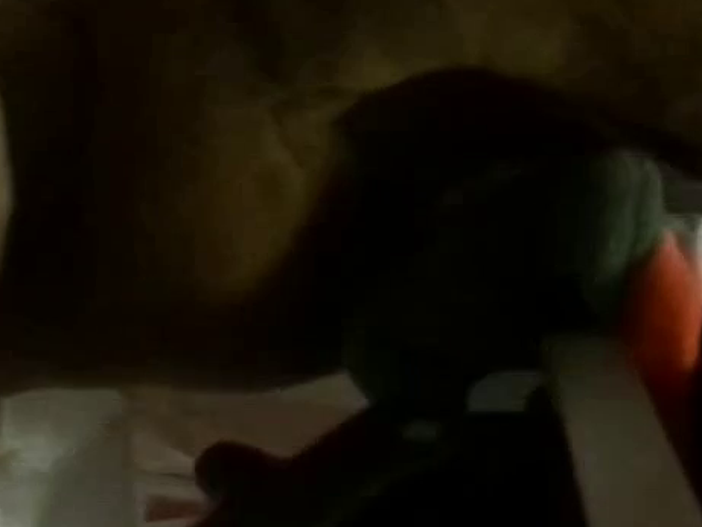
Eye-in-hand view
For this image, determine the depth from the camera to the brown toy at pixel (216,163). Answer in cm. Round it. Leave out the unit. 17
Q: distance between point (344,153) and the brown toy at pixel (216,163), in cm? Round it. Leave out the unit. 2
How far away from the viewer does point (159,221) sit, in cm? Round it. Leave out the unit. 18
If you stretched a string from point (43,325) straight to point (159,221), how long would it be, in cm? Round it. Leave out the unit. 3
